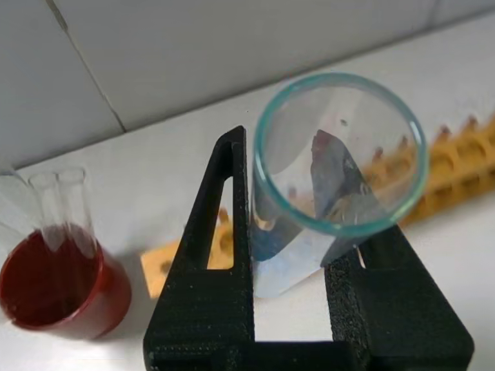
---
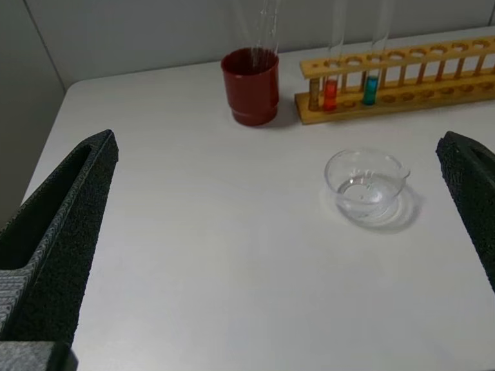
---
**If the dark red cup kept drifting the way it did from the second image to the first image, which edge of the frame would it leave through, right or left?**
left

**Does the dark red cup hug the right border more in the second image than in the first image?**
yes

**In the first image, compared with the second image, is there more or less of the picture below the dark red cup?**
less

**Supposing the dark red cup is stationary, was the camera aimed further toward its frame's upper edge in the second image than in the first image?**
no

